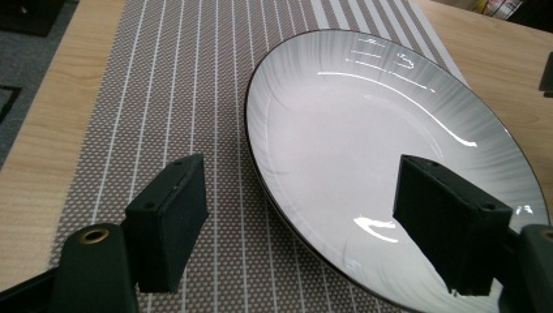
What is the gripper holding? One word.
Nothing
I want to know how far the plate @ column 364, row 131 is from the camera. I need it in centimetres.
19.0 cm
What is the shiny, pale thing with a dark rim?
It is a glazed plate.
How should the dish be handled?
Gently, gripping the rim.
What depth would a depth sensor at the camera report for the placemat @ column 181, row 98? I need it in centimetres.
16.5 cm
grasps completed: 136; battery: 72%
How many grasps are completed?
136 grasps have been completed.
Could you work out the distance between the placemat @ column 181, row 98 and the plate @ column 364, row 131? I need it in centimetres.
11.8 cm
